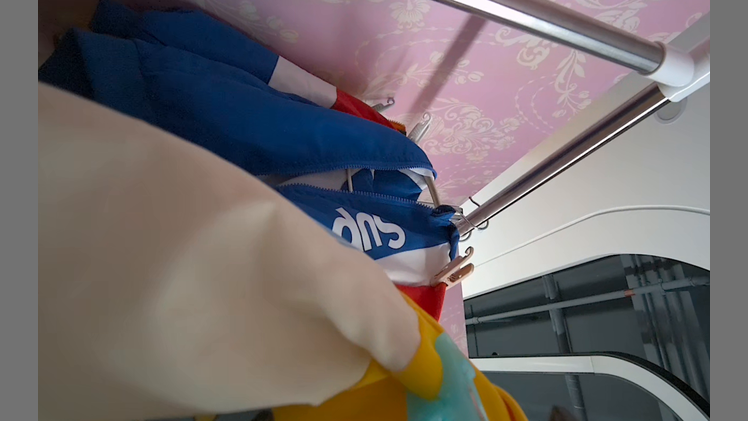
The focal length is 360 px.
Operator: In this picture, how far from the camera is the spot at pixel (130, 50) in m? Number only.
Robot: 0.373
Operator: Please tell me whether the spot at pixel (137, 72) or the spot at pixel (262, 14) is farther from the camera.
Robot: spot at pixel (262, 14)
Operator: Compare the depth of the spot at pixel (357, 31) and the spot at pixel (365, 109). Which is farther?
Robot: spot at pixel (365, 109)
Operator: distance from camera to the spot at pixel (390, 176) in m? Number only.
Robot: 0.489
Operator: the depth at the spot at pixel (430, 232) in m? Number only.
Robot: 0.403
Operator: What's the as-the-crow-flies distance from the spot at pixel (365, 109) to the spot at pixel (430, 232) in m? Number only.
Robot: 0.269
